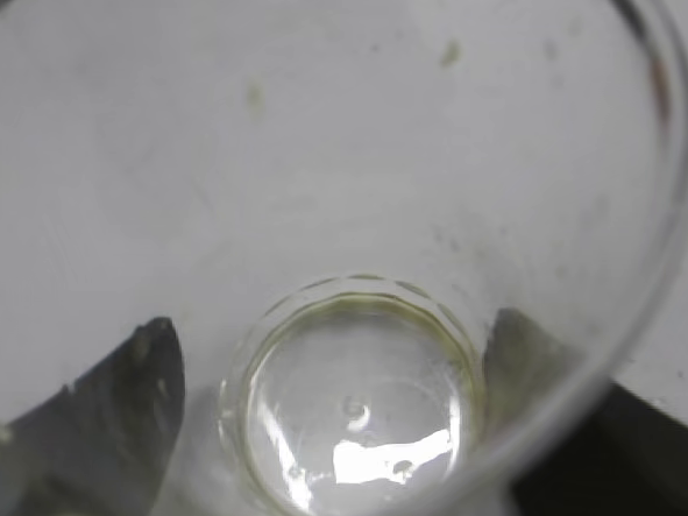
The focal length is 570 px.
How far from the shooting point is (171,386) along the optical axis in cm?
11.4

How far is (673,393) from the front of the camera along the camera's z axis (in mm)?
117

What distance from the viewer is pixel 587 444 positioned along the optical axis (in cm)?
8.3

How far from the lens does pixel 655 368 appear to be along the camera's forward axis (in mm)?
120

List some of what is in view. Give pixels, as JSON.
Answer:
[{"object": "cup", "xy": [357, 407]}]

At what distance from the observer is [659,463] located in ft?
0.232

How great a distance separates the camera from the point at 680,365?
119 millimetres

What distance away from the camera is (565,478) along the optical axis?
0.295 ft

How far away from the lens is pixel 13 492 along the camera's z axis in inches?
2.56
